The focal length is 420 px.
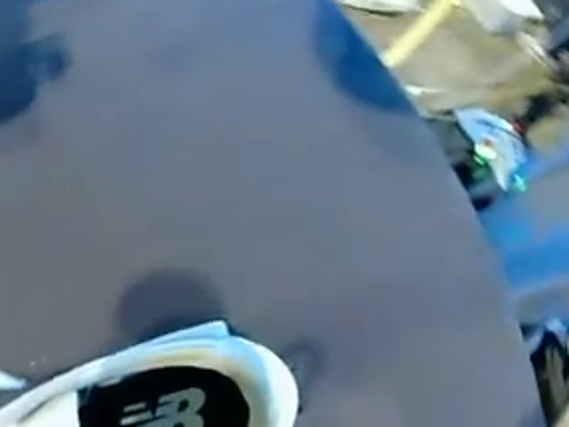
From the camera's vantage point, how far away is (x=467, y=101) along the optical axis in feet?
4.501

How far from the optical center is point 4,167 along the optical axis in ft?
0.853

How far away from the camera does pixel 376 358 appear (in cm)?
27.4

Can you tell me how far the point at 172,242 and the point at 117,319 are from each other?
2.46 inches

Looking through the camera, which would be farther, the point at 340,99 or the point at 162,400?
the point at 340,99

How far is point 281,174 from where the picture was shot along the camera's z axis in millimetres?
307

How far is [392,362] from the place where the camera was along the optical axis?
0.276 metres

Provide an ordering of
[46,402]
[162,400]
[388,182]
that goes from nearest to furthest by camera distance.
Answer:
1. [46,402]
2. [162,400]
3. [388,182]

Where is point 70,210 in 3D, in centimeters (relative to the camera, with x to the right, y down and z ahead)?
(-14.5, -0.7, 26.0)

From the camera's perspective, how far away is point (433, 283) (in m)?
0.307

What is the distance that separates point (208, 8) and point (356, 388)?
347 millimetres

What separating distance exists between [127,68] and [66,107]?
0.060 meters

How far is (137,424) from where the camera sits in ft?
0.611

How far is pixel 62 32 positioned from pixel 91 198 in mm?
180

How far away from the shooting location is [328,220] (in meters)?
0.303

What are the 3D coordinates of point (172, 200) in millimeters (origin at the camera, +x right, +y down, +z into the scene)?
(-75, -10, 280)

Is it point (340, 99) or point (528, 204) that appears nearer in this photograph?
point (340, 99)

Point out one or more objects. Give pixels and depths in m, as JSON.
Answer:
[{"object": "dark insole", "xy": [162, 424], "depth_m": 0.189}]
